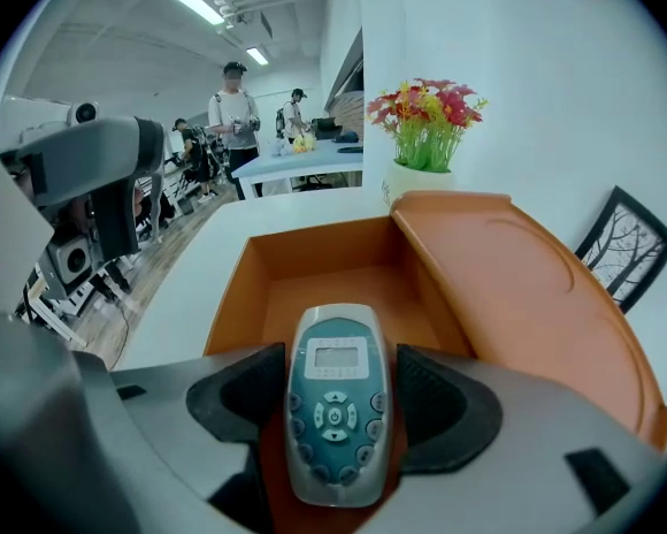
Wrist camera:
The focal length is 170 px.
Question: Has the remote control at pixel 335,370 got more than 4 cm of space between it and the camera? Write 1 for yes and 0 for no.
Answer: 1

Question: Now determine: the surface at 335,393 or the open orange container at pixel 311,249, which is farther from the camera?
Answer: the open orange container at pixel 311,249

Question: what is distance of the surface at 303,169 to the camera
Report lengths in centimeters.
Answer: 75.3 cm

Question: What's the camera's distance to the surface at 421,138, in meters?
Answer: 0.171 m

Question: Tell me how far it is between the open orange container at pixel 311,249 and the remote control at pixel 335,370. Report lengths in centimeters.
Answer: 9.8 cm

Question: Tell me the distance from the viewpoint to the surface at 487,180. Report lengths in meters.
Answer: 0.286 m

